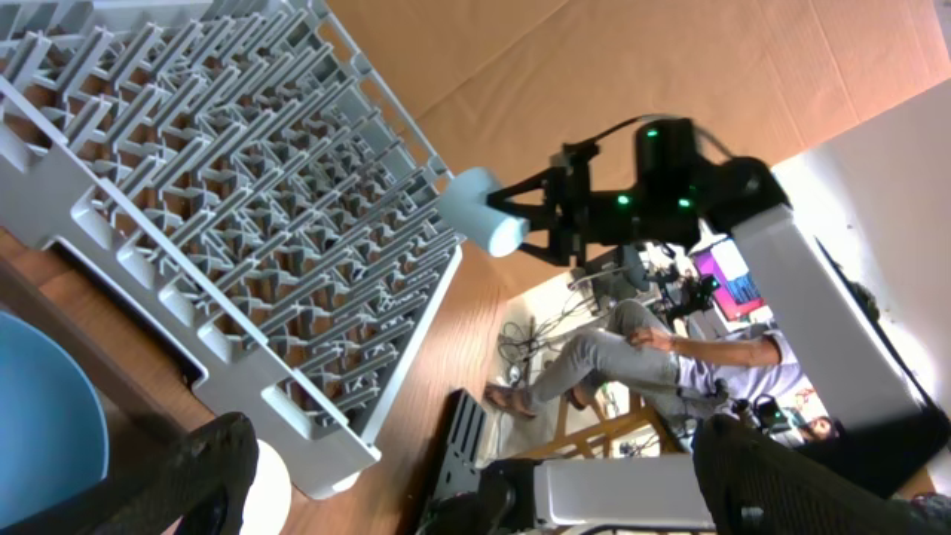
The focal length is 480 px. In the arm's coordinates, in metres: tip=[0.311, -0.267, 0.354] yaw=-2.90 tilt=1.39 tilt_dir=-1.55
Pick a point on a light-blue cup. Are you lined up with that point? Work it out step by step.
Light-blue cup: pixel (54, 439)
Going straight down, the gripper lands: below the image
Offset right in the image ≈ -0.013 m
Offset up in the image ≈ 0.101 m
Image right, in the arm's axes = (cos(yaw), sin(yaw)) = (cos(-2.90), sin(-2.90)) = (-0.971, -0.239)
Image up, in the arm's axes = (-sin(yaw), cos(yaw)) = (0.239, -0.971)
Move = offset right × image right + offset up × image up = -0.013 × (-0.971, -0.239) + 0.101 × (0.239, -0.971) = (0.037, -0.095) m
Goal = tip + move = (0.311, -0.267) + (0.037, -0.095) = (0.348, -0.362) m
Length of the move = √(0.037² + (-0.095)²) = 0.102 m
Lined up (within 0.02 m)? 0.102 ≥ 0.02, so no
